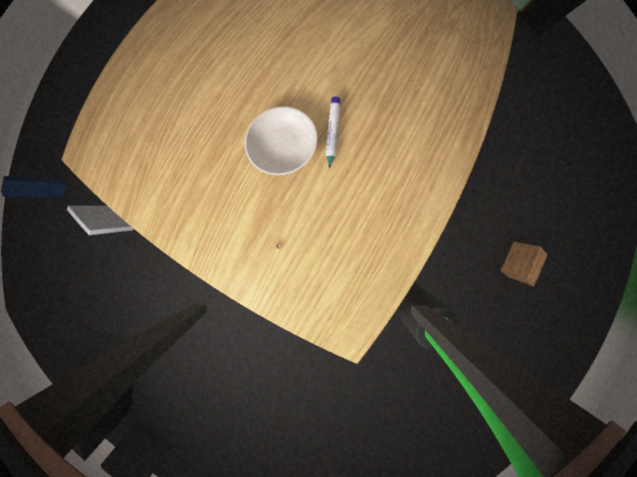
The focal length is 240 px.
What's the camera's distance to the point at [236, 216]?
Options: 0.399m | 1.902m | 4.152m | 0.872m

0.399m

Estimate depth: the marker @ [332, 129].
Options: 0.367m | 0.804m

0.367m

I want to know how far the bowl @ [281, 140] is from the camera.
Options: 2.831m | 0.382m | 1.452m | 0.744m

0.382m

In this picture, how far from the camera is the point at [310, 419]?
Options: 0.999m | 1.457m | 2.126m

1.457m

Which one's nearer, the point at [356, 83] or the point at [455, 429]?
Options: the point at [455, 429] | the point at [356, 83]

the point at [356, 83]

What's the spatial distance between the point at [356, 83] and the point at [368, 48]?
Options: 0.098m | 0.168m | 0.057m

0.098m

